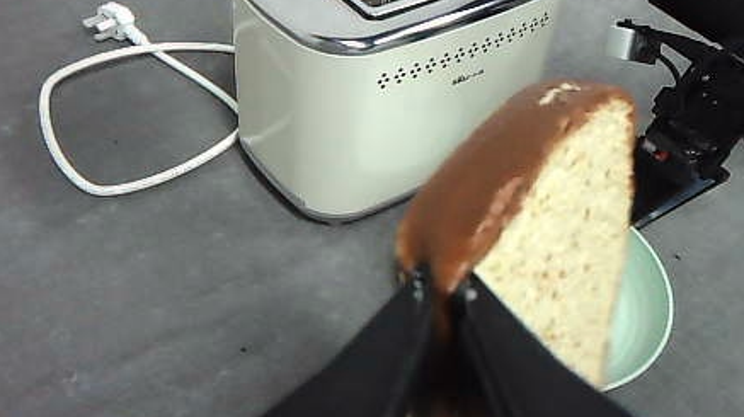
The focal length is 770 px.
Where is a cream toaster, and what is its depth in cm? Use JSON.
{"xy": [399, 55], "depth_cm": 51.1}
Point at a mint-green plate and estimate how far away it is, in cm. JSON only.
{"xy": [651, 310], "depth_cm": 55.7}
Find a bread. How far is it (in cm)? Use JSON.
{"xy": [559, 223], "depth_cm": 15.2}
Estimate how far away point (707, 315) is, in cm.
58.9
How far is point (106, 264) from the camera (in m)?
0.556
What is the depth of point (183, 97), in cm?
70.5
